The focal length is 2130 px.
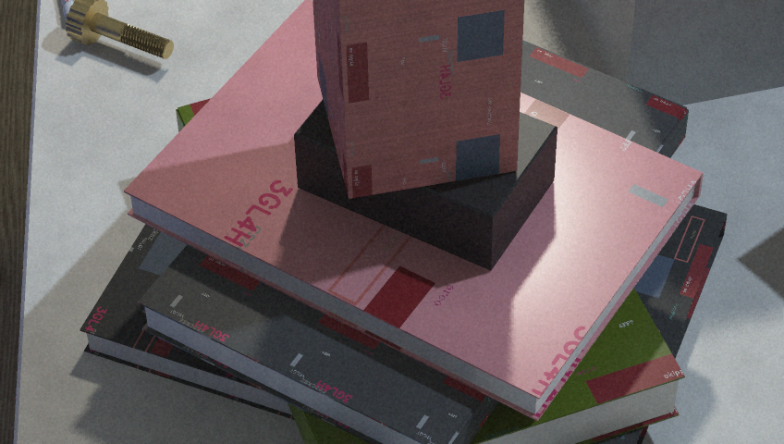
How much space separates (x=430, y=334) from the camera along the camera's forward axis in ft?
2.74

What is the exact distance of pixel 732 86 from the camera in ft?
3.33

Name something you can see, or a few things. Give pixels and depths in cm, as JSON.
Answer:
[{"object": "bolt", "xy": [98, 23], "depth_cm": 103.7}]

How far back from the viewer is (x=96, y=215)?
978 mm

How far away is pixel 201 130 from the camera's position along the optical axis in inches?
35.68

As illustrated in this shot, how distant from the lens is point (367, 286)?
850mm

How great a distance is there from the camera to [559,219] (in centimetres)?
87.1

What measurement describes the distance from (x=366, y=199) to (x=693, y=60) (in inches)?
8.31

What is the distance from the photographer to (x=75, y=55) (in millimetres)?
1045

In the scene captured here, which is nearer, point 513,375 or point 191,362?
point 513,375

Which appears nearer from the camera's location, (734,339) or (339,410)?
(339,410)

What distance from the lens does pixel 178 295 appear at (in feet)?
2.85

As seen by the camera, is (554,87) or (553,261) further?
(554,87)

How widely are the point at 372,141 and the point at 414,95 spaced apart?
1.06 inches

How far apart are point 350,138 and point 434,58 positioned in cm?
4.8

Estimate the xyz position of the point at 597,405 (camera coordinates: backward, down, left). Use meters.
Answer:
(-0.853, 0.073, -0.082)

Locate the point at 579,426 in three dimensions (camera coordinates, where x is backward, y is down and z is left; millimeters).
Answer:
(-864, 83, -76)

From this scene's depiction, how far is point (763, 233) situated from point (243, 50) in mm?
269
